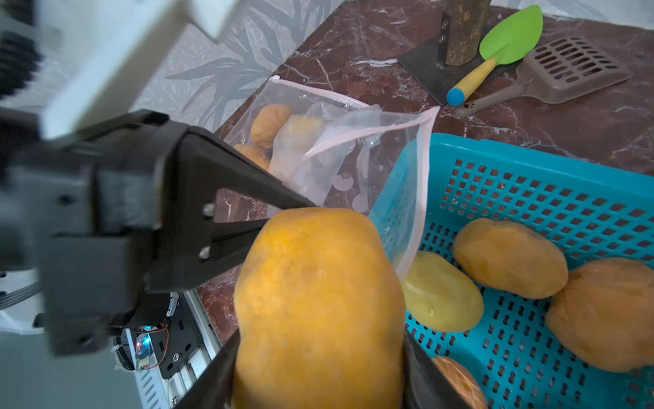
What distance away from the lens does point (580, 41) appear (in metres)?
0.319

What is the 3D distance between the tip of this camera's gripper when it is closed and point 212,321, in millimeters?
326

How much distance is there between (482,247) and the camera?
8.95 inches

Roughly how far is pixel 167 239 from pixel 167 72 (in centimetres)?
53.5

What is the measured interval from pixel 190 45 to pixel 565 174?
0.628 metres

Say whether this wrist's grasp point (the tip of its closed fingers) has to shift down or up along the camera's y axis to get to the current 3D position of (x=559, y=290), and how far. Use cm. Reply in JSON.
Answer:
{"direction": "down", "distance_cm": 2.0}

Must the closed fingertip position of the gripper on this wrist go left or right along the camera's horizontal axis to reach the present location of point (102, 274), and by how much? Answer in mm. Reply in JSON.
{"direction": "left", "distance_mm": 66}

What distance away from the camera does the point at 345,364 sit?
0.214 feet

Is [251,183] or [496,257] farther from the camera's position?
[496,257]

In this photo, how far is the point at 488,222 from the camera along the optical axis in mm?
239

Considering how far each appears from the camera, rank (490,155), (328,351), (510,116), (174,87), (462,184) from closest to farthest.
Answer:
(328,351), (490,155), (462,184), (510,116), (174,87)

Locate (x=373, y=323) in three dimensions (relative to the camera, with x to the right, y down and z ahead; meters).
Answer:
(0.016, 0.034, 0.070)

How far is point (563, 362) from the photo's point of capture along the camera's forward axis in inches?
8.48

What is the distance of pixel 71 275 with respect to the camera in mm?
66

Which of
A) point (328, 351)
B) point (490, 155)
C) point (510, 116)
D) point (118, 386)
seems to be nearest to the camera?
point (328, 351)

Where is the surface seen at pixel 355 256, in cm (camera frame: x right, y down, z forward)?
(1.2, 1.6, 7.9)

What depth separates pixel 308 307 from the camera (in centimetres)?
7.0

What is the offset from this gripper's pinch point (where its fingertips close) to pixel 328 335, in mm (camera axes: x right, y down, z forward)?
(2, -15, -28)

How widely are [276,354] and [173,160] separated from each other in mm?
72

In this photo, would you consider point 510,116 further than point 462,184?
Yes

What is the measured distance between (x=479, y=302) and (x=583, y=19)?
450 mm

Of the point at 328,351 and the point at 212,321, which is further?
the point at 212,321

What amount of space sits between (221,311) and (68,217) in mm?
340

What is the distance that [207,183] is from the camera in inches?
3.79

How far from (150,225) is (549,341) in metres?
0.343

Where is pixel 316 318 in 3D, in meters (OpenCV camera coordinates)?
(-0.001, 0.031, 0.069)

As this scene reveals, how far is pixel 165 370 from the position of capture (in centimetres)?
33.7
